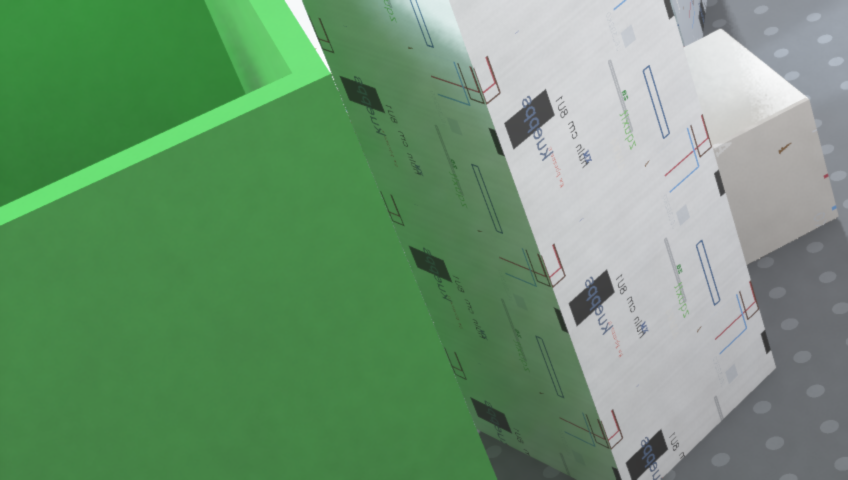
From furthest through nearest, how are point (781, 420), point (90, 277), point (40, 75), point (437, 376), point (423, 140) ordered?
point (40, 75), point (781, 420), point (423, 140), point (437, 376), point (90, 277)

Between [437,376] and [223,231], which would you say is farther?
[437,376]

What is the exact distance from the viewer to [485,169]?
1.894 feet

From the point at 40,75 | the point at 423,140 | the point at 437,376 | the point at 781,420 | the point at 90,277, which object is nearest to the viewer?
the point at 90,277

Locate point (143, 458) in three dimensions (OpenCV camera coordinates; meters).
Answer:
(-0.066, 0.052, 0.496)

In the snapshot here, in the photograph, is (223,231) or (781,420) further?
(781,420)

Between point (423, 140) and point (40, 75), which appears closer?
point (423, 140)

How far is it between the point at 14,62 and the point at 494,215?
0.792ft

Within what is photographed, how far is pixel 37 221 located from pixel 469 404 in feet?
0.838

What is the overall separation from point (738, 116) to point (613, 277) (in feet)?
0.372

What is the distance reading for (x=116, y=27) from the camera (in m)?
0.761

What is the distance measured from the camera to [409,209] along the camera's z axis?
0.628 m

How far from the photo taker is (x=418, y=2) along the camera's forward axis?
0.548 meters

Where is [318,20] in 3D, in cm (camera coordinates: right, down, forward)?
(-3.0, -6.2, 59.6)

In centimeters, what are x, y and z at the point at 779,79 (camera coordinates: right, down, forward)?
(11.9, -5.4, 70.5)

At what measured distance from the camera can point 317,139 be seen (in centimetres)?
46.8

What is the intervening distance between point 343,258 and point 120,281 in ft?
0.170

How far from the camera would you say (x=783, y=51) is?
0.810 meters

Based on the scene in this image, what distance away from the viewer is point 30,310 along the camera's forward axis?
46.7 centimetres

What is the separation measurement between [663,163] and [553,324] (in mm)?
56

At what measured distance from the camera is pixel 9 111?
0.764 meters

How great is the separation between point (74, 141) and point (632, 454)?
26.0 cm

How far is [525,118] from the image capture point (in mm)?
566
